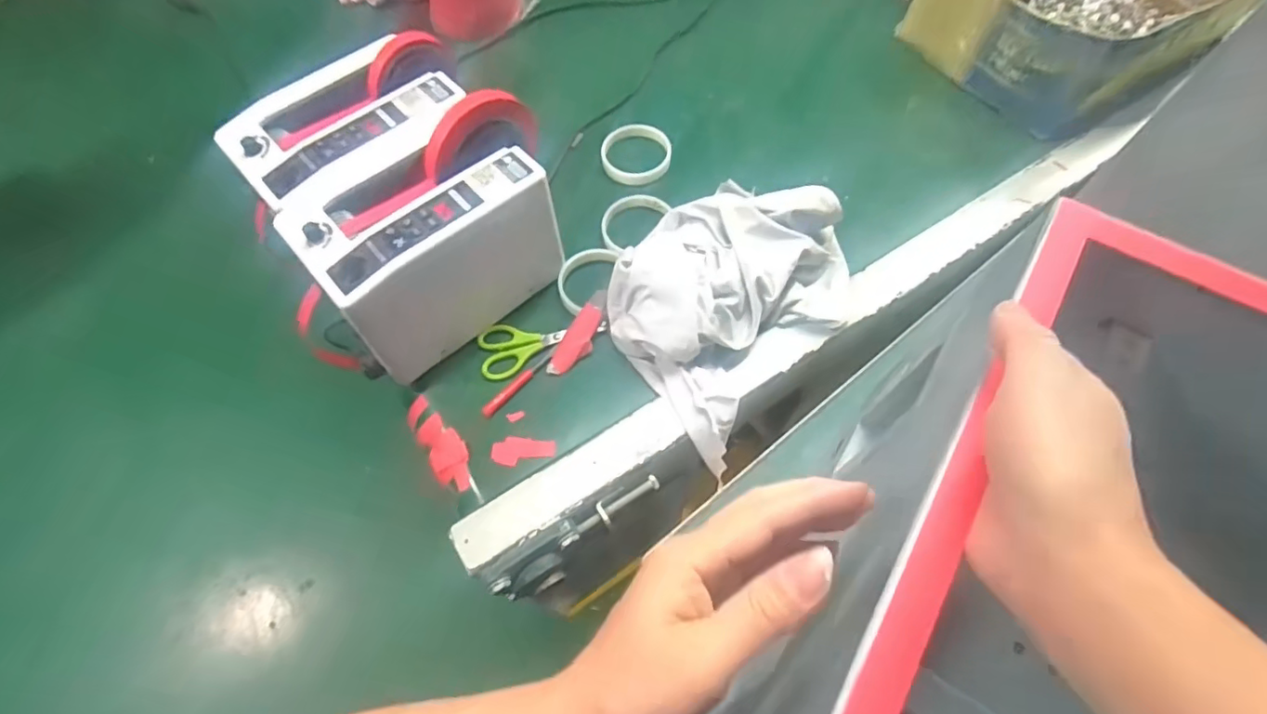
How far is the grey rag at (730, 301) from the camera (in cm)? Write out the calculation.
Edges: (825, 187), (658, 396)
Actual size ≈ 26.6 cm
Size in pixels = sqrt((825 - 658)^2 + (396 - 187)^2) = 268 px
Focal length ≈ 590 px
Depth = focal length * actual size / size in pixels = 590 * 26.6 / 268 = 58.6 cm
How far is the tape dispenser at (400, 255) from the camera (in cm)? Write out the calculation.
Edges: (315, 283), (536, 125)
Actual size ≈ 26.0 cm
Size in pixels = sqrt((536 - 315)^2 + (283 - 125)^2) = 272 px
Depth = focal length * actual size / size in pixels = 590 * 26.0 / 272 = 56.4 cm
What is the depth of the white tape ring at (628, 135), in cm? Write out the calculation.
Edges: (600, 154), (672, 154)
Actual size ≈ 8.8 cm
Size in pixels = 672 - 600 = 72 px
Depth = focal length * actual size / size in pixels = 590 * 8.8 / 72 = 72.1 cm
